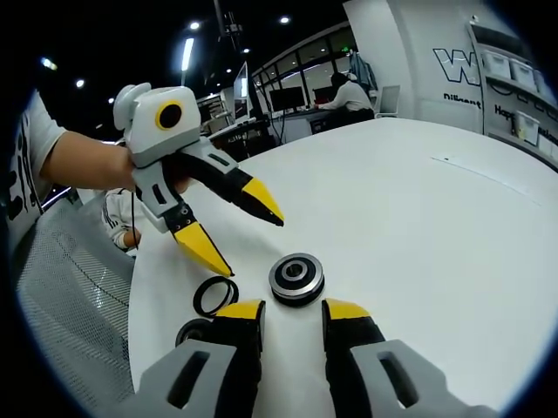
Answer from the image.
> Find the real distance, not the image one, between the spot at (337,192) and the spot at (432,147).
0.33 metres
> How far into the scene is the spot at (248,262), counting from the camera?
0.18 metres
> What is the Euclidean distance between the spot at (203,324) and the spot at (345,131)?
0.70 metres
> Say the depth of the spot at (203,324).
0.11 metres
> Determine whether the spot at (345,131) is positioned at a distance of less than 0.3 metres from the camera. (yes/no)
no
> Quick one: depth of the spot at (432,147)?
0.34 metres
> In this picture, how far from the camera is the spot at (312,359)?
0.09 metres
